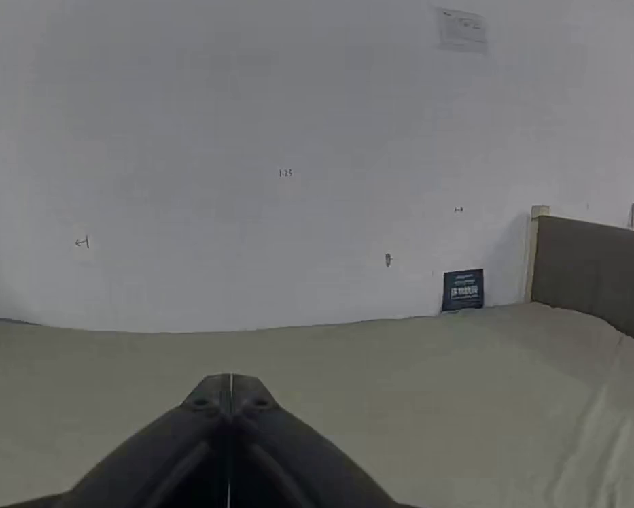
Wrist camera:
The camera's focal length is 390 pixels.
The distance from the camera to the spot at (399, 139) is 119.6 centimetres.
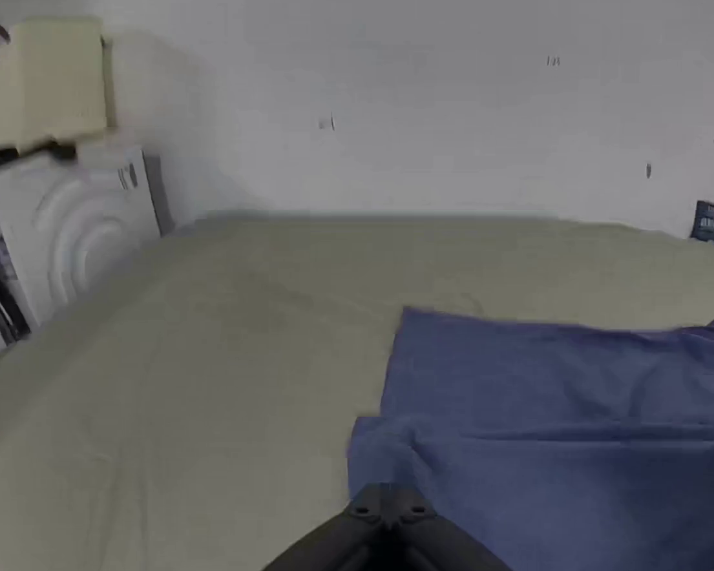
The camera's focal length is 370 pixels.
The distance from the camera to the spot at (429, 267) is 58.8 centimetres.
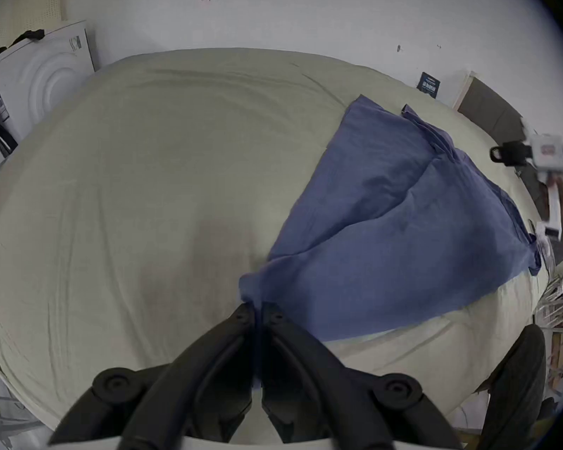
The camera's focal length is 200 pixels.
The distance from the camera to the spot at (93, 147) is 18.0 centimetres.
